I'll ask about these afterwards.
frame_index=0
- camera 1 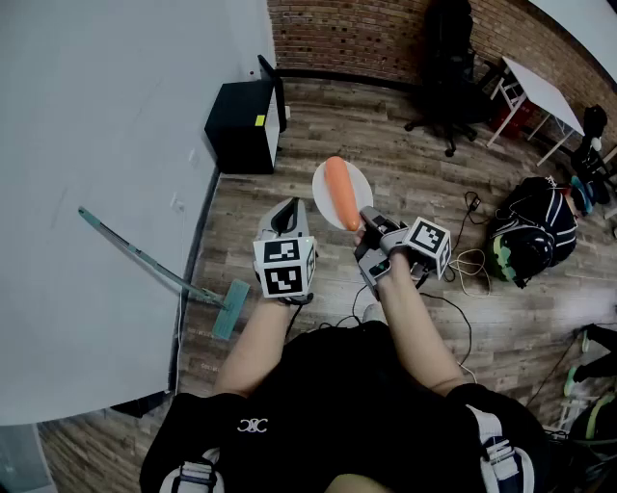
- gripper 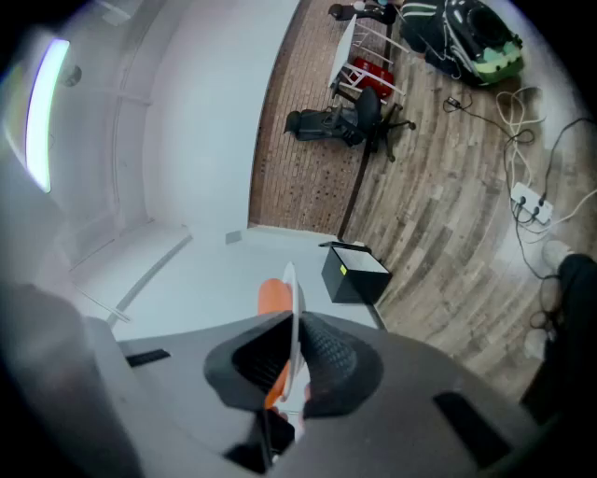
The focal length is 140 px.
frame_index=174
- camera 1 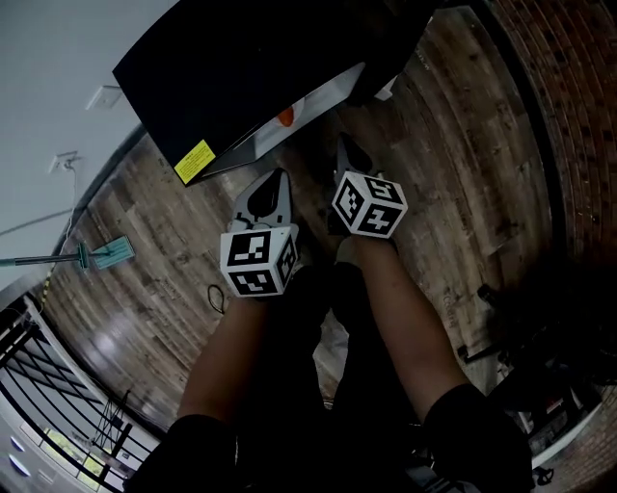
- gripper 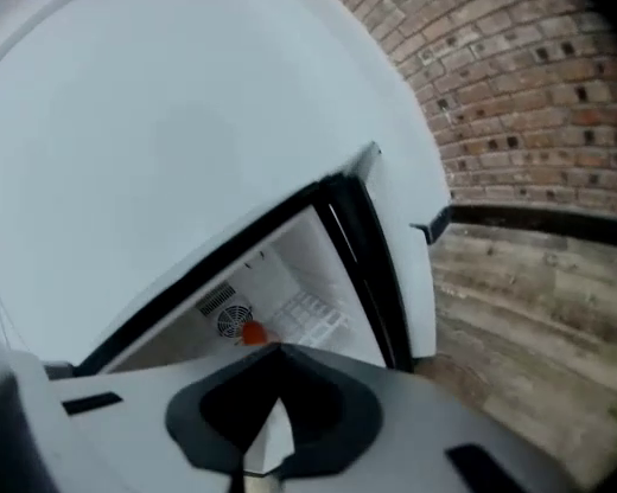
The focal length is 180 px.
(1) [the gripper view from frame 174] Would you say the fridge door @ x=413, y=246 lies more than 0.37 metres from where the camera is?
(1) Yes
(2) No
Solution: (1) Yes
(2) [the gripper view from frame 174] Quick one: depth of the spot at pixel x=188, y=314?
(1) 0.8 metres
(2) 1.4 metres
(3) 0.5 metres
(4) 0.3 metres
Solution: (4) 0.3 metres
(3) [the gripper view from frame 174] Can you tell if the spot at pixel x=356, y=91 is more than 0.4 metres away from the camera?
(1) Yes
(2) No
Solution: (1) Yes
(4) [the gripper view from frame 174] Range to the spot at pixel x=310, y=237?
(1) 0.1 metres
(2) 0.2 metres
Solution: (2) 0.2 metres
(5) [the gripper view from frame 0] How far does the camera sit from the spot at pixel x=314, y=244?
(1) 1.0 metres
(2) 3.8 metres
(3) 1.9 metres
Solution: (3) 1.9 metres
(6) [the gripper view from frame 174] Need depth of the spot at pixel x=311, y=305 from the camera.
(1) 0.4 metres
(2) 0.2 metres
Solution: (1) 0.4 metres
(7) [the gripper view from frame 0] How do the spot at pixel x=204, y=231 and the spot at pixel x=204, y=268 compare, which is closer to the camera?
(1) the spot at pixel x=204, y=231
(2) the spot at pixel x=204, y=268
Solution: (2) the spot at pixel x=204, y=268
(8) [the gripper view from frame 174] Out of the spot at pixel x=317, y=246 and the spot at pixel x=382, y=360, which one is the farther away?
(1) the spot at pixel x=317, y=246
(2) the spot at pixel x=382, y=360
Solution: (2) the spot at pixel x=382, y=360
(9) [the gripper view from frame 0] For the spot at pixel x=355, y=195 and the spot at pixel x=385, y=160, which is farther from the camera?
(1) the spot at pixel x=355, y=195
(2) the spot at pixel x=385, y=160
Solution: (1) the spot at pixel x=355, y=195
